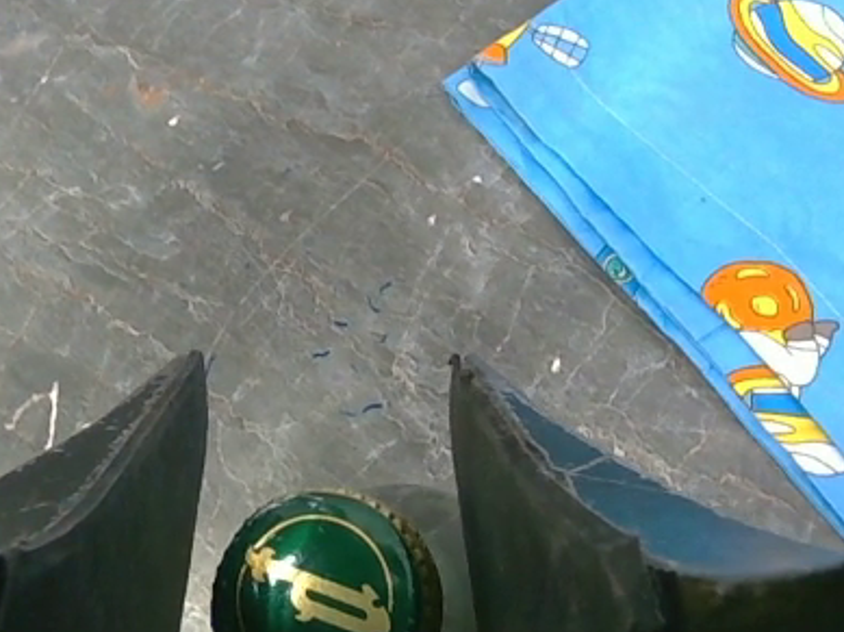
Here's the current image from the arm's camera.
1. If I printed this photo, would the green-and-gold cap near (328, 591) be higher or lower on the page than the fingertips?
lower
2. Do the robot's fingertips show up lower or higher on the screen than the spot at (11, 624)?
higher
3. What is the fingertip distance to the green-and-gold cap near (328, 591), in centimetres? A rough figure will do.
5 centimetres
